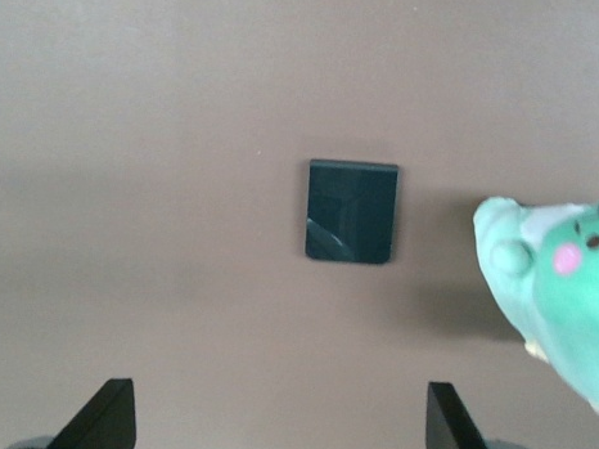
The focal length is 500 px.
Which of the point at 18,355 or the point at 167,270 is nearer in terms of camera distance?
the point at 167,270

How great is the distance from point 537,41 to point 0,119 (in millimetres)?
446

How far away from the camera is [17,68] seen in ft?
1.38

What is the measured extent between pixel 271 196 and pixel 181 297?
12.7 centimetres

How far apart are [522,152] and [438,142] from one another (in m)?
0.07

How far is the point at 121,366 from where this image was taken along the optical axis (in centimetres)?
48.0

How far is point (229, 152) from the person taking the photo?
0.42 metres

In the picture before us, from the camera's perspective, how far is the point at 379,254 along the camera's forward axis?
41.9cm

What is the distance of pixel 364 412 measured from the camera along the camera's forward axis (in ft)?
1.53

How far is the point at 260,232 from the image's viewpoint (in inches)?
17.02

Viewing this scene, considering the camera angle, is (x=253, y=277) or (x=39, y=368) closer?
(x=253, y=277)

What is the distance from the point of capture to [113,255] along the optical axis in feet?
1.48

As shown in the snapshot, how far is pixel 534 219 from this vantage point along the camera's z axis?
1.091 feet

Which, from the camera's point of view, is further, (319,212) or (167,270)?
(167,270)

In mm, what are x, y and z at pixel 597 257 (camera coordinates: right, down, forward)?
(153, 17, 249)

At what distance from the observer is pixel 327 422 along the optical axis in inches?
18.59

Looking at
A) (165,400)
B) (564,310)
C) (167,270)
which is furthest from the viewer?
(165,400)

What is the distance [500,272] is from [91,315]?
1.184 ft

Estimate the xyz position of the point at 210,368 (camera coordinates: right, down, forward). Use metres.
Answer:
(-0.083, 0.134, 0.471)

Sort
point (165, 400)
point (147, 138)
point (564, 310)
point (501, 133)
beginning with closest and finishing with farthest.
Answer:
1. point (564, 310)
2. point (501, 133)
3. point (147, 138)
4. point (165, 400)

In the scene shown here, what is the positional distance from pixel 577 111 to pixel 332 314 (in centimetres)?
26.2

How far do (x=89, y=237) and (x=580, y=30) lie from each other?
0.44 meters

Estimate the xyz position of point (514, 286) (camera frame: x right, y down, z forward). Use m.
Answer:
(0.146, 0.042, 0.332)
